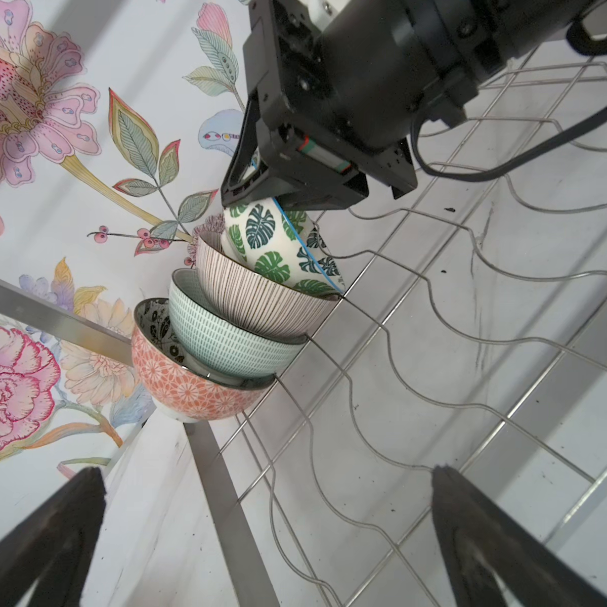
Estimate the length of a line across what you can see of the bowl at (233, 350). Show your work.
True size ≈ 8.8 cm
Edges: (170, 299), (282, 367)
Size in pixels = √((282 - 170)² + (367 - 299)²) = 131 px
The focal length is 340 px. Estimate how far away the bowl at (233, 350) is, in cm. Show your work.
Distance = focal length · true size / size in pixels = 340 · 8.8 / 131 = 22.8 cm
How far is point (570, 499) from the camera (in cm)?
15.7
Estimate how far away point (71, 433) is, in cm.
45.6
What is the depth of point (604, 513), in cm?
14.9
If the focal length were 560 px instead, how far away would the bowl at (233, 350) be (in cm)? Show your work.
Distance = focal length · true size / size in pixels = 560 · 8.8 / 131 = 37.6 cm
